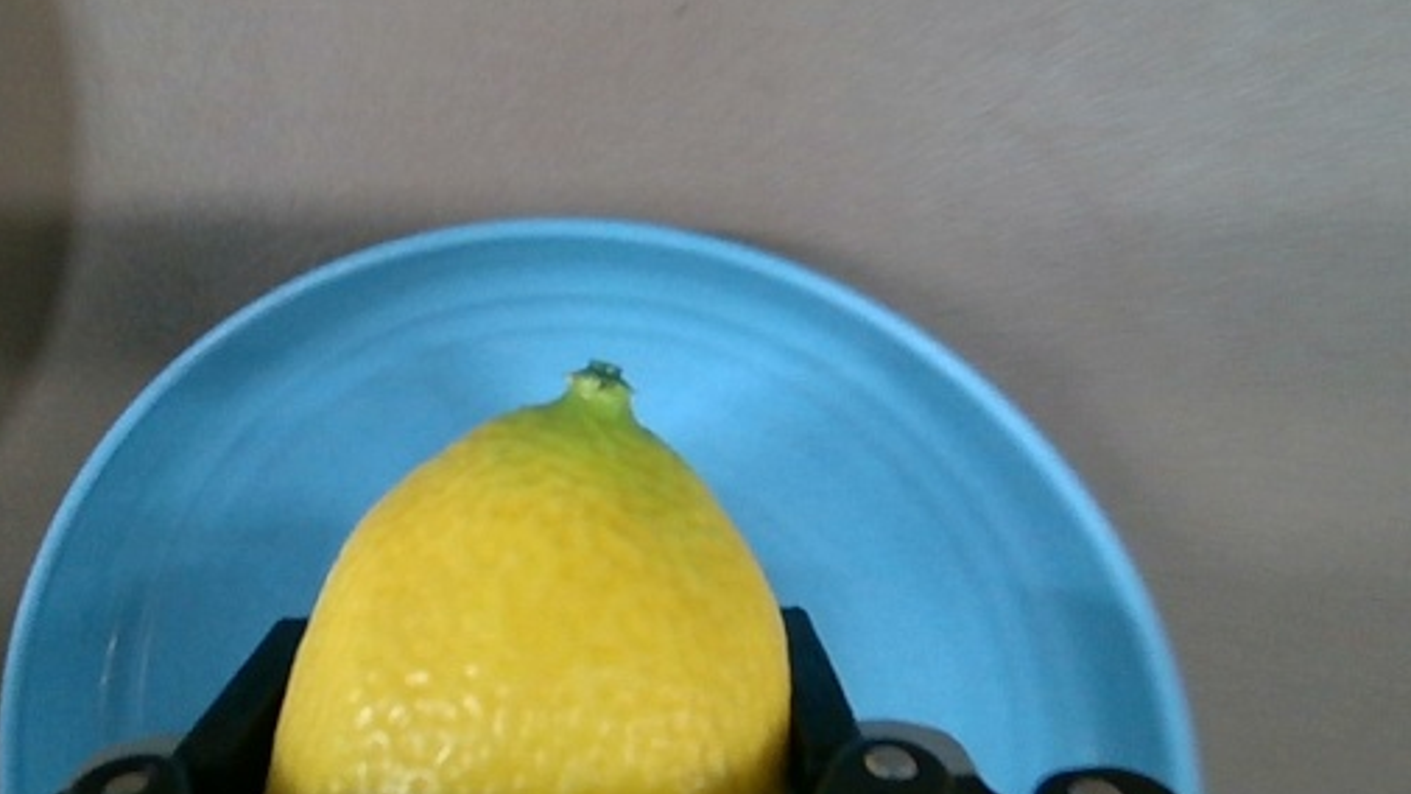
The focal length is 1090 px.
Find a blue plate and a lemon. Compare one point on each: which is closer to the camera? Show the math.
Blue plate: at (970, 588), depth ≈ 17.6 cm
Lemon: at (540, 691), depth ≈ 11.2 cm
Depths: 11.2 < 17.6
Closer to the camera: lemon
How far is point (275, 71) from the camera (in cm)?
19.8
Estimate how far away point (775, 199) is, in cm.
18.9
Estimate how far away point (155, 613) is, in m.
0.191
